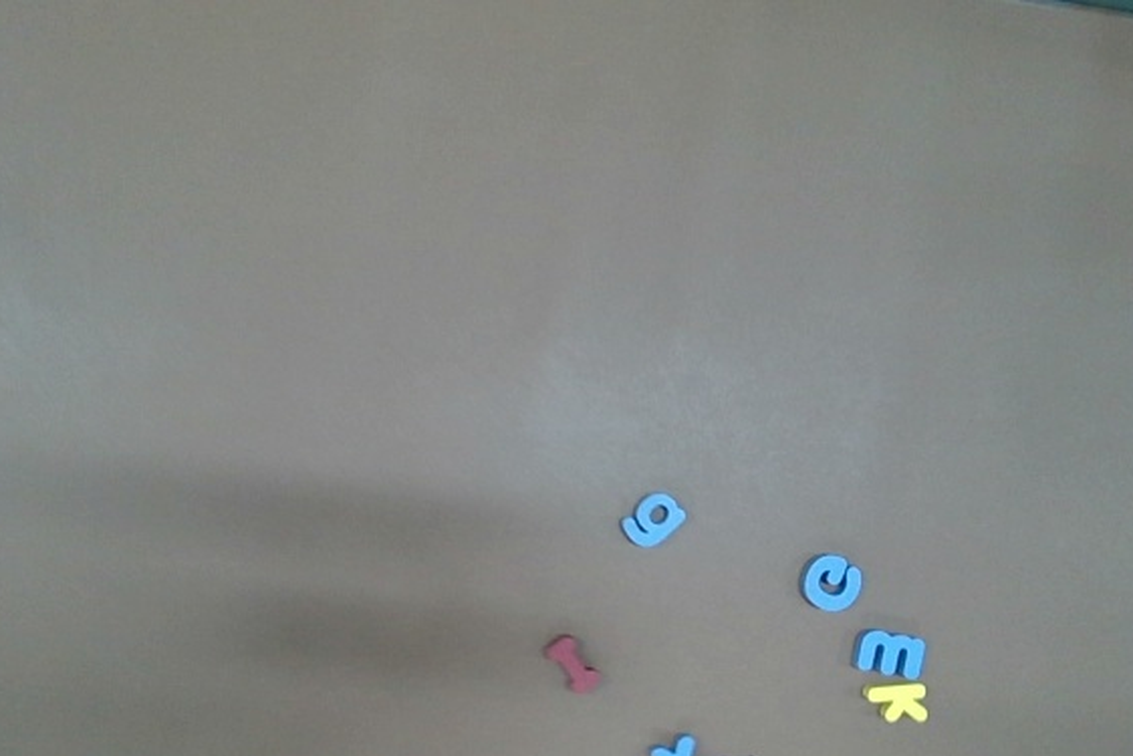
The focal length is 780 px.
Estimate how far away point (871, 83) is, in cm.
44.6
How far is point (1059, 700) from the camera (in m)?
0.46
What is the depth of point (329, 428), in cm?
44.8
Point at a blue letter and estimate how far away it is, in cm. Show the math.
Location: (831, 583)
Opposite edges: (803, 583), (861, 583)
Apparent size = 861 - 803 = 58 px
Actual size: about 3.4 cm
Distance = focal length * actual size / apparent size = 780 * 3.4 / 58 = 45.7 cm
